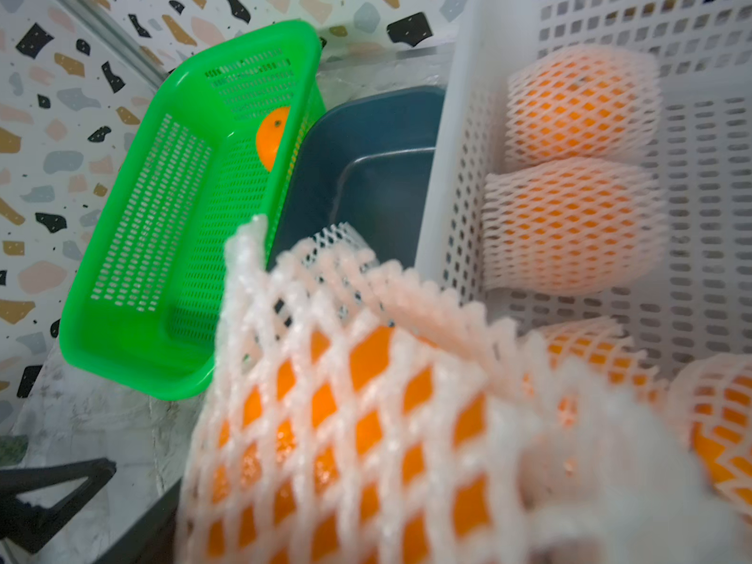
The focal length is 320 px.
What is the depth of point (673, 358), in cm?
20.0
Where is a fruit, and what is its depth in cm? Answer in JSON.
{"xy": [271, 129], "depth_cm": 35.0}
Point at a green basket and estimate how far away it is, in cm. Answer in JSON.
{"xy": [195, 182], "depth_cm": 45.7}
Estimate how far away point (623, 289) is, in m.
0.224
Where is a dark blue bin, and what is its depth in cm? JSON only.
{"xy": [366, 152], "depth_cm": 35.0}
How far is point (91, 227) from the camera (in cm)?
60.3
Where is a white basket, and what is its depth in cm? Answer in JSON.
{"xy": [729, 295], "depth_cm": 19.8}
